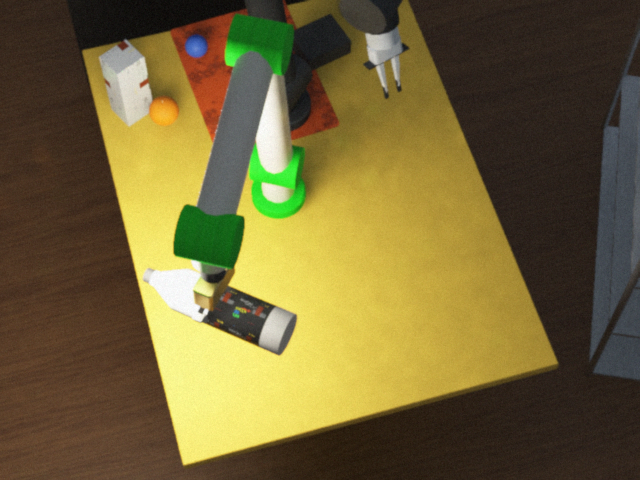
From the viewpoint, the box at pixel (126, 82) is farther than the bottle at pixel (229, 310) by approximately 51 centimetres.
The distance separating the point at (280, 426) and the bottle at pixel (229, 310) is roughly 39 centimetres.
The Euclidean distance from the point at (287, 25) to the ball at pixel (196, 46) measures 84 centimetres.
Relative to the point at (280, 426), the point at (336, 37) is further back by 45 centimetres.
From the camera's viewpoint, the closer of the ball at pixel (196, 46) and the point at (275, 334) is the point at (275, 334).
Of the point at (621, 138) and the point at (200, 317), the camera is farther from the point at (621, 138).
